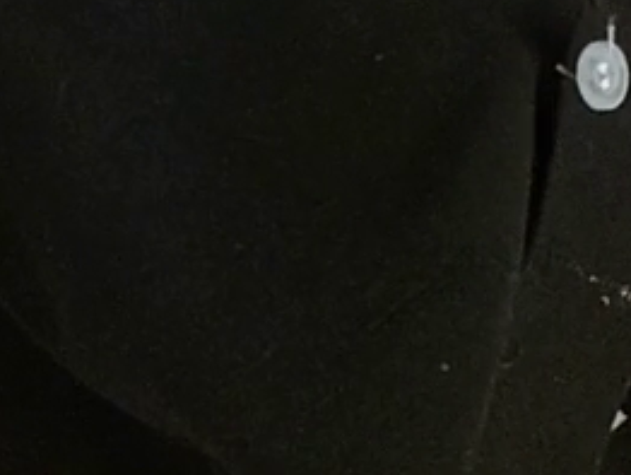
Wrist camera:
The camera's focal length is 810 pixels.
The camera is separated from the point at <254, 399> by 13.4 cm.
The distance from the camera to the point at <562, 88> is 13.9 cm.
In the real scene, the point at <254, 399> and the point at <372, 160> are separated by 4.6 cm, point to point.
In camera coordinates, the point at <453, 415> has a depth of 12.8 cm.
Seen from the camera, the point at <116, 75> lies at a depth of 14.2 cm.
